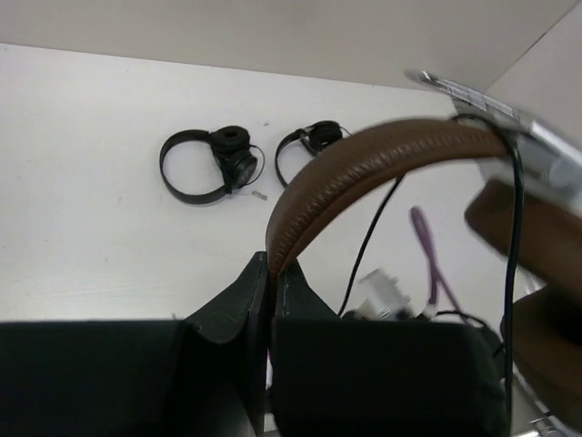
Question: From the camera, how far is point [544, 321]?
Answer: roughly 6.0 inches

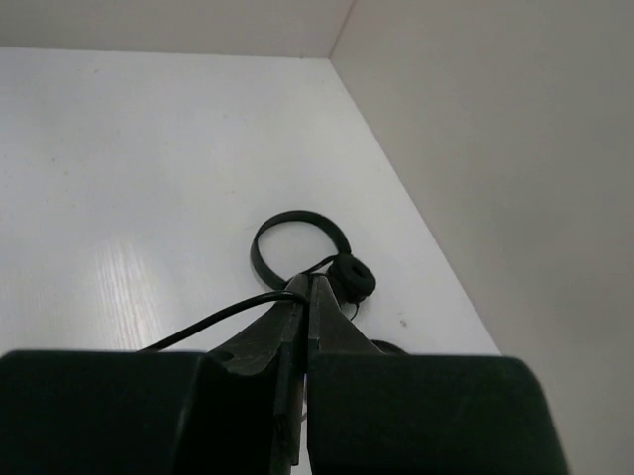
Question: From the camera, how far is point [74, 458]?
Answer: roughly 1.1 inches

